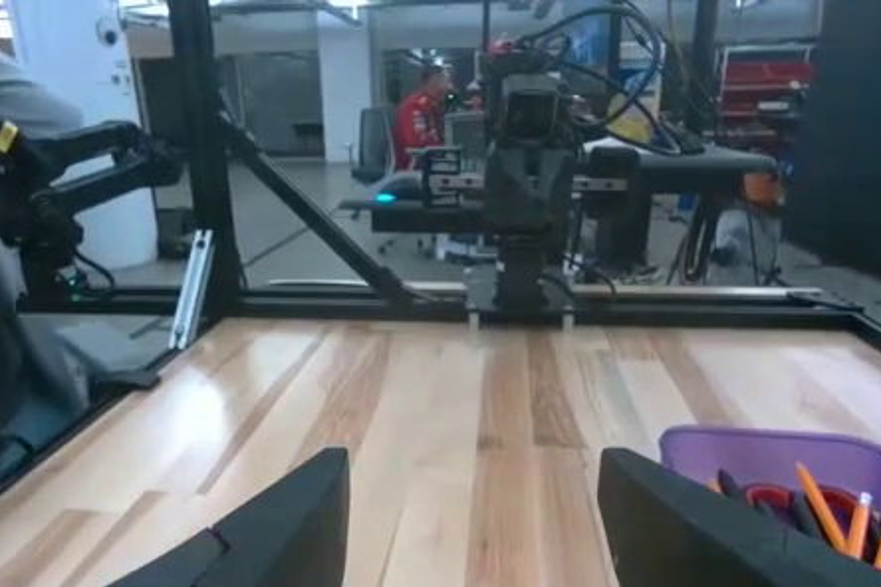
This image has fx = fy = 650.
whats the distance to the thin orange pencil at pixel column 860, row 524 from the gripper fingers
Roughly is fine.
Approximately 34 centimeters.
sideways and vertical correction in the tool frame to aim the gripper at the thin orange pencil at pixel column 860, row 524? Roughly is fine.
Right by 23 centimeters, then down by 15 centimeters.
